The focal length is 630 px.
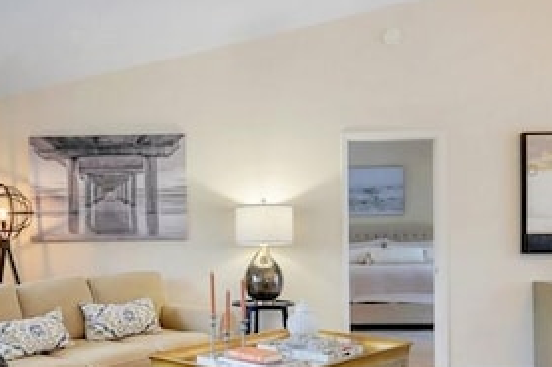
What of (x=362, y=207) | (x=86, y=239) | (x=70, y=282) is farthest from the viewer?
(x=362, y=207)

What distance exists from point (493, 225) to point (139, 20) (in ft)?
10.8

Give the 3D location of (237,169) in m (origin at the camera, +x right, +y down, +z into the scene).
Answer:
(-0.36, -0.11, 5.50)

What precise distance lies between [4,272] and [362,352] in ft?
10.9

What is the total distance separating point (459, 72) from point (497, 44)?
364mm

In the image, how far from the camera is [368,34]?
5.65 metres

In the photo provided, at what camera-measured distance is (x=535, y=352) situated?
5.42 m

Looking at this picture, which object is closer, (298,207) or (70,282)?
(70,282)

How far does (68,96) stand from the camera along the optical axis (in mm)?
5294

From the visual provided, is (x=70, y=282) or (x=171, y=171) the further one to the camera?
(x=171, y=171)

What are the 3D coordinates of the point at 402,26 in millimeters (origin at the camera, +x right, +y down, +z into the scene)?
(1010, -1286, 5649)

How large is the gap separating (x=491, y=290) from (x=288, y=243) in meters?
1.74

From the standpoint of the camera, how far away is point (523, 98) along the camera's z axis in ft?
18.4

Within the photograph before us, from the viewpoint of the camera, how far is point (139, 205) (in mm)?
5288

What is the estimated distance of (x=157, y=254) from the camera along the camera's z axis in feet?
17.4

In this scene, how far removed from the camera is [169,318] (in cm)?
475

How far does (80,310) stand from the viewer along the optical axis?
4299mm

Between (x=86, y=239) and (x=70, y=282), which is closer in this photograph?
(x=70, y=282)

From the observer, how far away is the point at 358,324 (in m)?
7.35

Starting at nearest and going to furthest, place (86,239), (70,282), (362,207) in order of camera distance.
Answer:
(70,282), (86,239), (362,207)

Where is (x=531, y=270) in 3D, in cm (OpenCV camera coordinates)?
(205, 74, 551)

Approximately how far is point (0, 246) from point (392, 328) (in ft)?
14.8

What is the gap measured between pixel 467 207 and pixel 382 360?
99.5 inches
